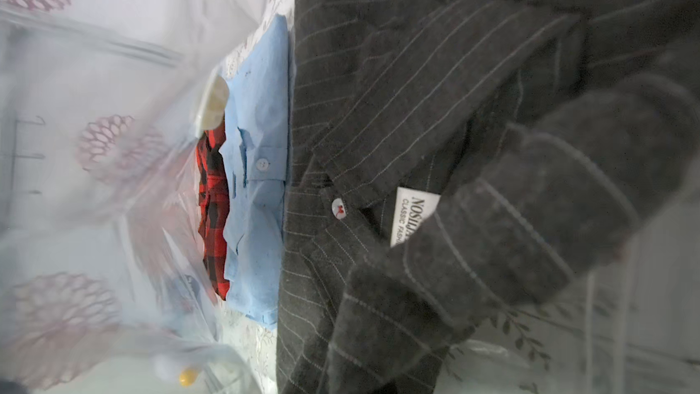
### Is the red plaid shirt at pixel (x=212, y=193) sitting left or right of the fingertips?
left

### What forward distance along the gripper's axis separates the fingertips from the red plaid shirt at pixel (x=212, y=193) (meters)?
about 0.334m

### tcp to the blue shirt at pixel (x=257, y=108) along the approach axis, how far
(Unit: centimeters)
about 23.7cm

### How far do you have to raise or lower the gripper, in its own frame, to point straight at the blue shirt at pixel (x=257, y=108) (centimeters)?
up by 4.5cm

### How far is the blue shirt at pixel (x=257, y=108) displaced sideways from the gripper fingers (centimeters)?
left by 10.6cm

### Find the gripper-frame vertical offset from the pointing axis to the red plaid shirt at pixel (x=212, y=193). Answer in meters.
down by 0.087m

